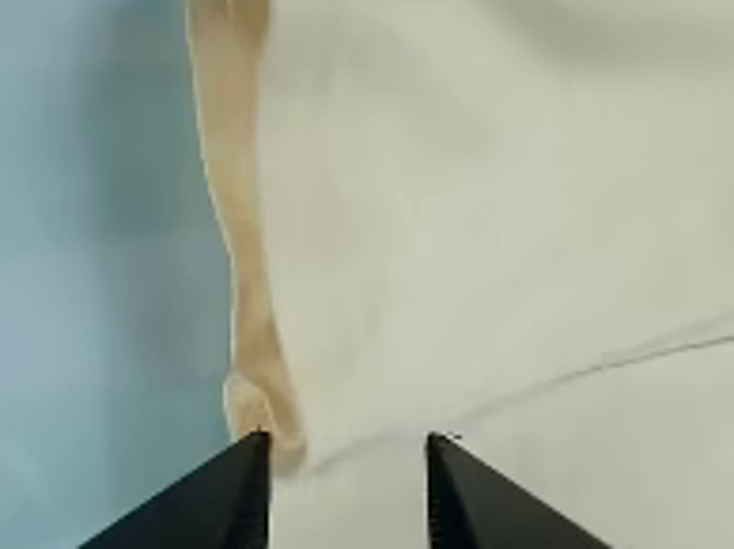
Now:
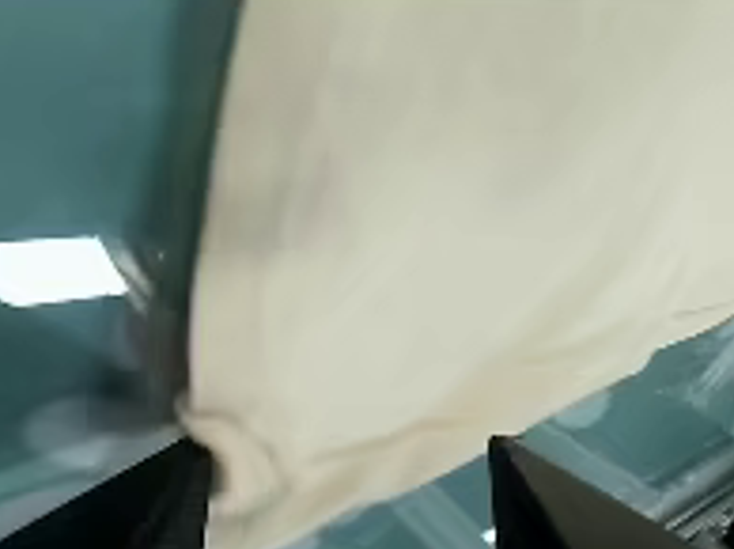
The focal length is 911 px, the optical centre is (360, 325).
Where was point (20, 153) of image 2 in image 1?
out of view
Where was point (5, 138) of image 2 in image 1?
out of view
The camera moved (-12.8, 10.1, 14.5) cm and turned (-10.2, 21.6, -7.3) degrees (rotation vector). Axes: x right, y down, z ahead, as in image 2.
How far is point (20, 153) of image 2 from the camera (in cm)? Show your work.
Match in image 1: out of view, so can't triangulate
Estimated depth ≈ 12.5 cm
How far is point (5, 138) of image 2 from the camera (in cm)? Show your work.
Match in image 1: out of view, so can't triangulate
Estimated depth ≈ 12.2 cm
